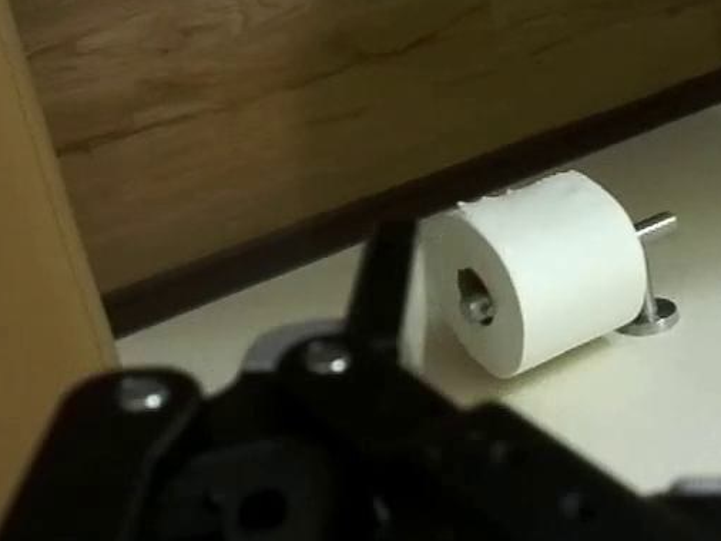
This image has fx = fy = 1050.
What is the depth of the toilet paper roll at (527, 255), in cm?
70.0
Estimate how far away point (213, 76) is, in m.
1.065
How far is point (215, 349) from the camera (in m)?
0.907
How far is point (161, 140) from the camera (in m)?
1.043
